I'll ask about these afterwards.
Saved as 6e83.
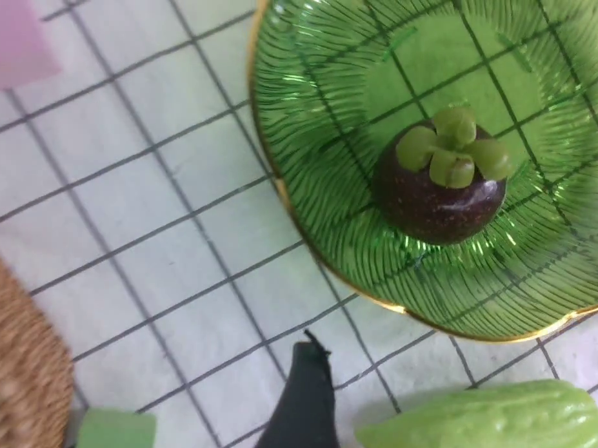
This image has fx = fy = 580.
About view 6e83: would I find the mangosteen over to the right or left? Right
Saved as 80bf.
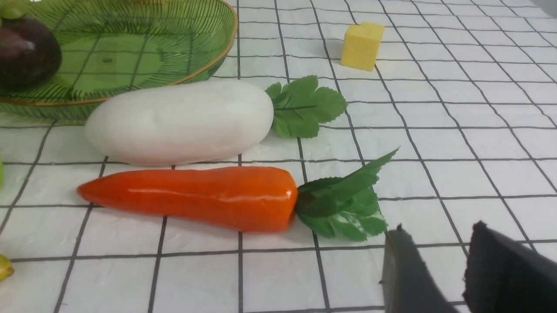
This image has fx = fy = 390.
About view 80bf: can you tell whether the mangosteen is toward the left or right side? Left
